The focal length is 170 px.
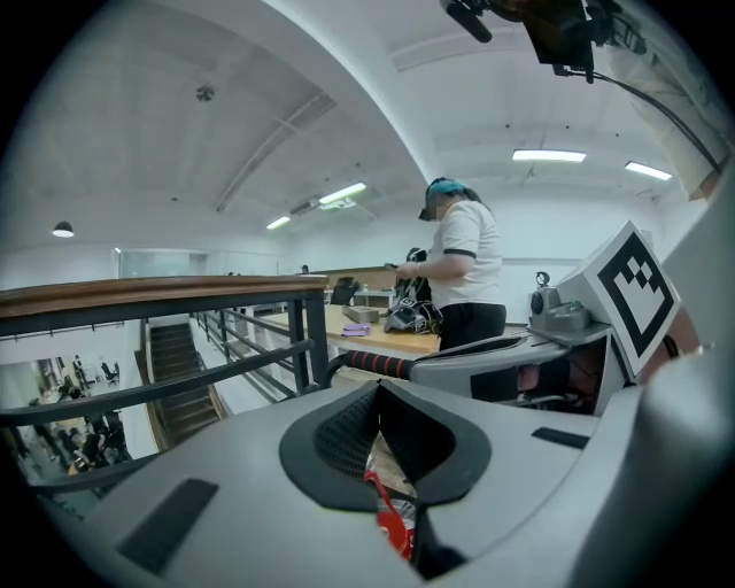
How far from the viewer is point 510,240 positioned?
3.045m

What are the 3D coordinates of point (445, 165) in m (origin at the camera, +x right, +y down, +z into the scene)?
(1.438, -2.659, 2.964)

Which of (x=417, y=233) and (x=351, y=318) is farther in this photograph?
(x=417, y=233)

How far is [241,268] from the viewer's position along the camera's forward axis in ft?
15.952

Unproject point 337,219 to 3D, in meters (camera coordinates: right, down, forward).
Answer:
(-1.208, -2.395, 5.233)

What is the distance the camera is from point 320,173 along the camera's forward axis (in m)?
3.286

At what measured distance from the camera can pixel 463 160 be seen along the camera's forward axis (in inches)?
105.54

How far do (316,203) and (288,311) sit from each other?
150.55 inches

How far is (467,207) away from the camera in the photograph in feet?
2.233

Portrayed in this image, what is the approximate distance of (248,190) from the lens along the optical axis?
344.2 cm

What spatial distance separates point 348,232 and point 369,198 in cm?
131.8

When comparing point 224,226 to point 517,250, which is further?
point 224,226

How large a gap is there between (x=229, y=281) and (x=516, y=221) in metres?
4.461

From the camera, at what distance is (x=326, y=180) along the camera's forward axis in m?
3.574

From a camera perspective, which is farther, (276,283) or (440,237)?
(440,237)

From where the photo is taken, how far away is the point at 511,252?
10.062 ft

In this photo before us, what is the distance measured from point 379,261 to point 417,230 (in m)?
1.294

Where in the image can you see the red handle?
(395, 523)
